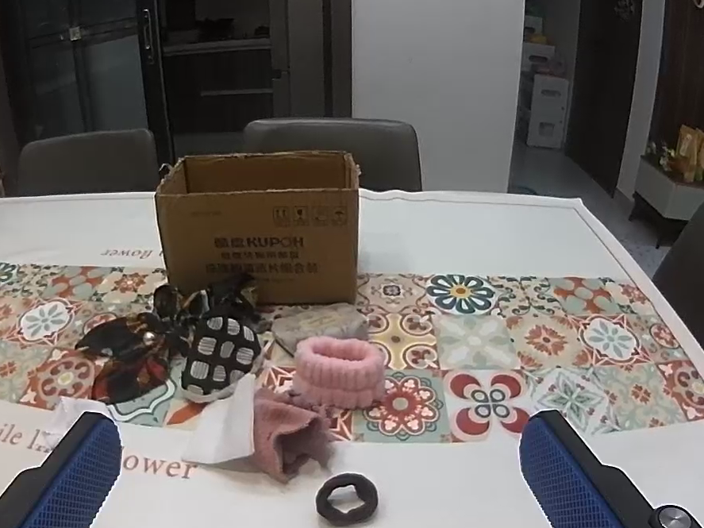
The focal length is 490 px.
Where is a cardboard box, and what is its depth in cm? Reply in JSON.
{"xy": [271, 217], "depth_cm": 53.8}
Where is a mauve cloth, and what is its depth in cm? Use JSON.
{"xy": [293, 433], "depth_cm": 38.6}
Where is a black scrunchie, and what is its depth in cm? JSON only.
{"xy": [363, 487], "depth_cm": 36.0}
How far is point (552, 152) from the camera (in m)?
3.478
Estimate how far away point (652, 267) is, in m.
2.005
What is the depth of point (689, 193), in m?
1.965
